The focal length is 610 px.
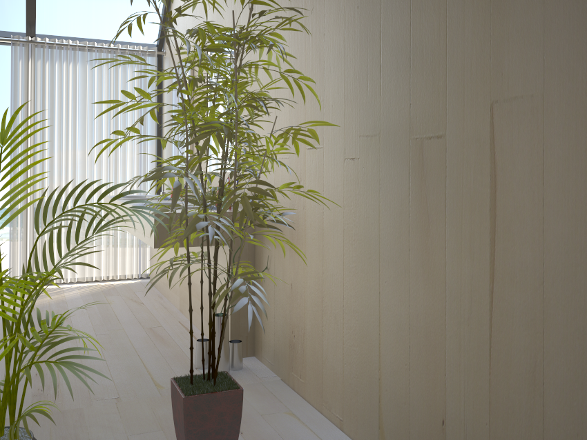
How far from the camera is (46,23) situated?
568 inches

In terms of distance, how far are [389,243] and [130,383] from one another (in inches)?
60.7

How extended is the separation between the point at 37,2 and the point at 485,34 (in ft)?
49.6

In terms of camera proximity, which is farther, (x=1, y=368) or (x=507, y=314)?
(x=1, y=368)

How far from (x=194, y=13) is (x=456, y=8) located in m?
3.15

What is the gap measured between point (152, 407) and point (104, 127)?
3332mm

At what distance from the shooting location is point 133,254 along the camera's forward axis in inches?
216

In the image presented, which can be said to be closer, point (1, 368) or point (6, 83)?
point (1, 368)

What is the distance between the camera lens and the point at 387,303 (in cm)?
206

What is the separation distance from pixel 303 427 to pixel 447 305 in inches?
37.5

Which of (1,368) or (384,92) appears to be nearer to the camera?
(384,92)

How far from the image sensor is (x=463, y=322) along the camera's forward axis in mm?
1701

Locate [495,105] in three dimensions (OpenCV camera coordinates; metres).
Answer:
(0.52, -0.29, 1.54)

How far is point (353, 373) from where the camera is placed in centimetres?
230

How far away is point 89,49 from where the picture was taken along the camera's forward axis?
17.1ft

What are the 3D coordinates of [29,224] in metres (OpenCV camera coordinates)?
(-2.22, 0.03, 5.18)

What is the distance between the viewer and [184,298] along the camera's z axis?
4.23m

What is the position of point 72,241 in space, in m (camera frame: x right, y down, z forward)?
(-1.89, 0.18, 5.31)

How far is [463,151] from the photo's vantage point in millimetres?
1668

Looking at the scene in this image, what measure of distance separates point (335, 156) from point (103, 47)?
3600 millimetres

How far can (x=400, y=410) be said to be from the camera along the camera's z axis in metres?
2.01

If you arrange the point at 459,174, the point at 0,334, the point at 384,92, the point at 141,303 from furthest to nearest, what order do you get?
the point at 141,303 → the point at 0,334 → the point at 384,92 → the point at 459,174

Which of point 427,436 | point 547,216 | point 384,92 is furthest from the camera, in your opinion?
point 384,92
